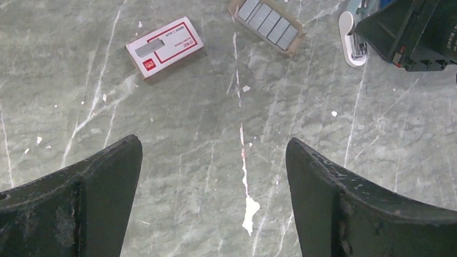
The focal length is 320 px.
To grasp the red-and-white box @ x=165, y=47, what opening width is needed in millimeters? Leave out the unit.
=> 37
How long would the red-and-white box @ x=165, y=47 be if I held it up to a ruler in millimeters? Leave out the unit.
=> 68
